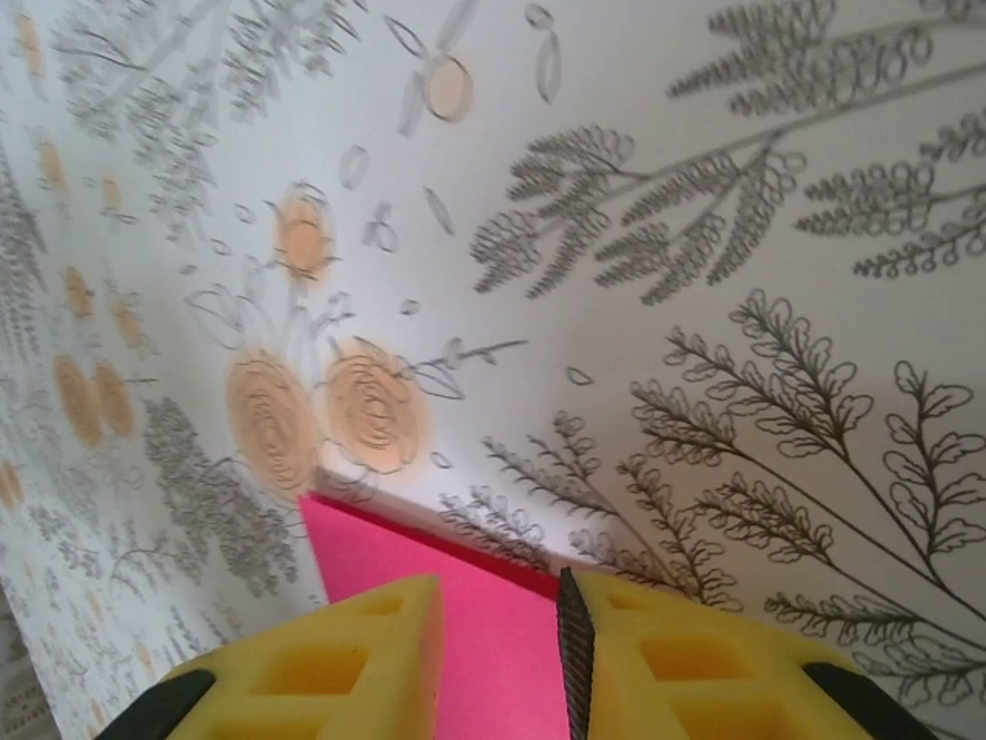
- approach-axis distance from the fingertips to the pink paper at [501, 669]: 1.5 centimetres.
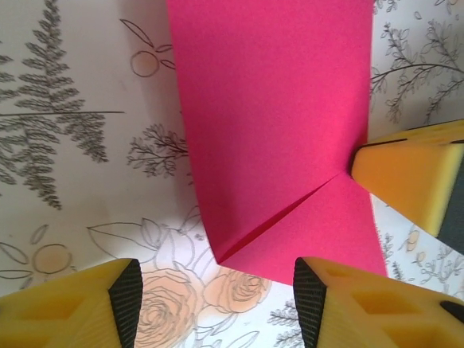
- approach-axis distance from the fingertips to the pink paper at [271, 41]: 4.8 centimetres.
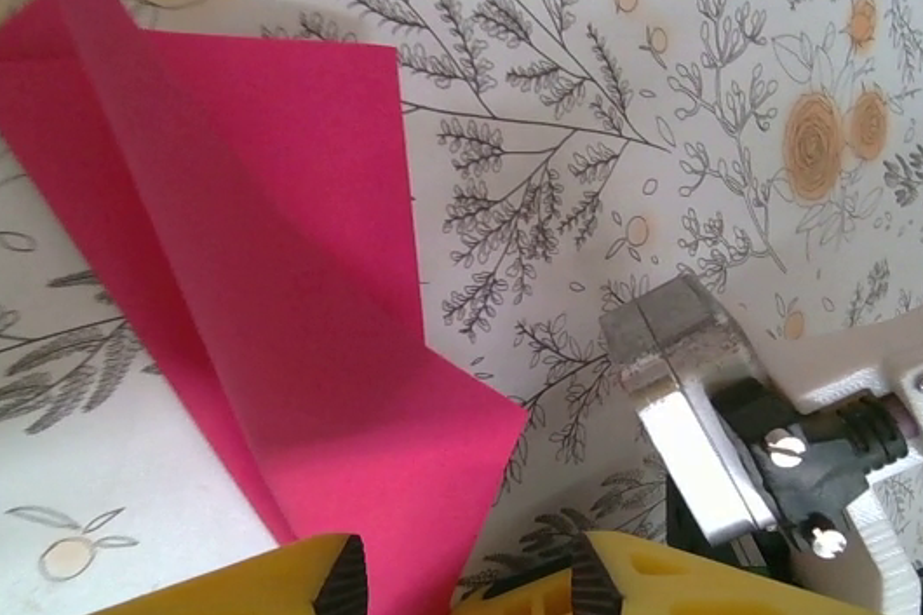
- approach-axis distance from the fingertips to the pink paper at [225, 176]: 5.7 centimetres.
